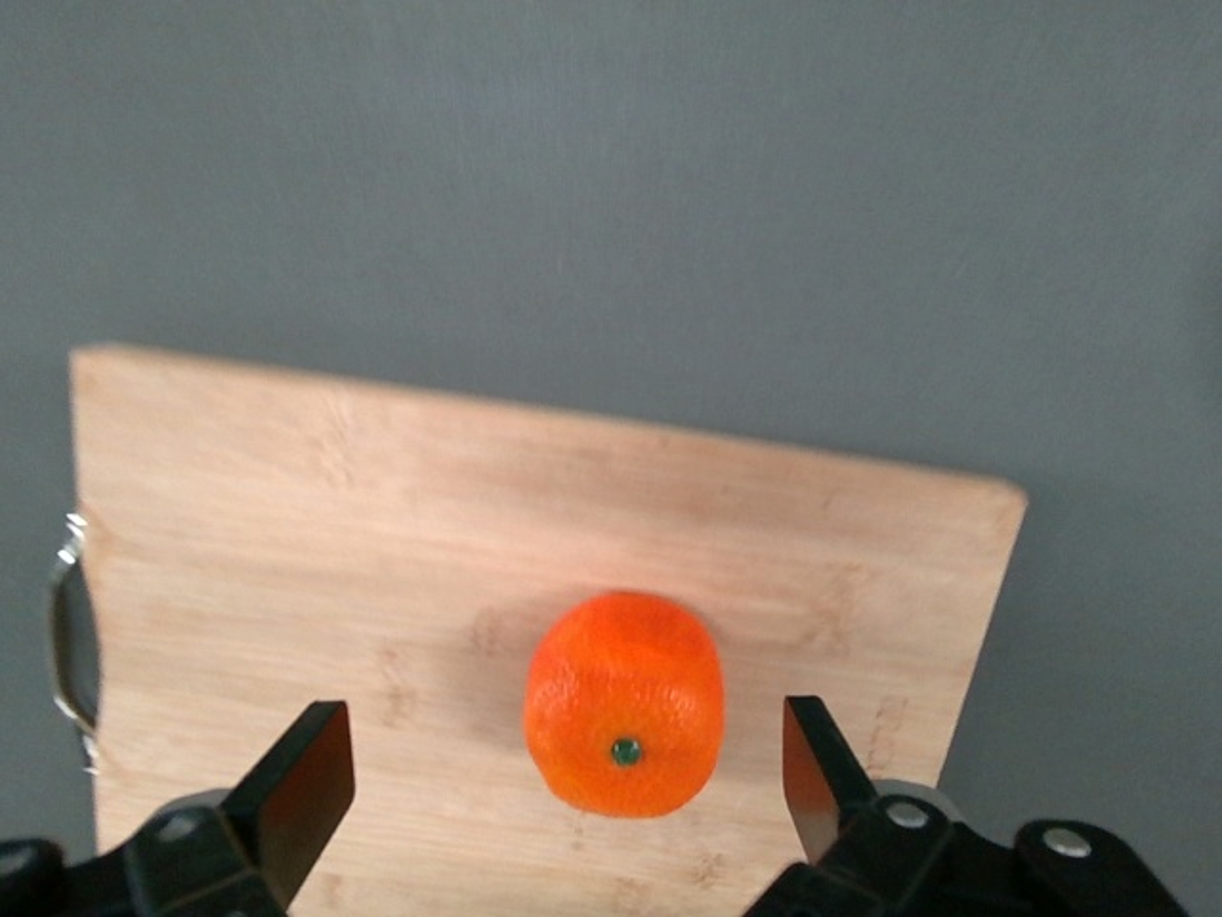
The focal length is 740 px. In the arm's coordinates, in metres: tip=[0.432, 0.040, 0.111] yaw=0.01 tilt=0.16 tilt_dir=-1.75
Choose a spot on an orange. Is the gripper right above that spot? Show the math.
Orange: pixel (625, 696)
Where the gripper would land: (596, 570)
Gap right in the picture ≈ 0.011 m
Gap up in the picture ≈ -0.022 m
Picture right, in the arm's axes = (cos(yaw), sin(yaw)) = (cos(0.01), sin(0.01)) = (1.000, 0.010)
Picture up, in the arm's axes = (-sin(yaw), cos(yaw)) = (-0.010, 1.000)
Move = gap right × picture right + gap up × picture up = 0.011 × (1.000, 0.010) + (-0.022) × (-0.010, 1.000) = (0.011, -0.022) m
Target = tip + move = (0.432, 0.040) + (0.011, -0.022) = (0.443, 0.018) m
Distance to move = √(0.011² + (-0.022)²) = 0.025 m
Lined up (within 0.02 m)? 0.025 ≥ 0.02, so no
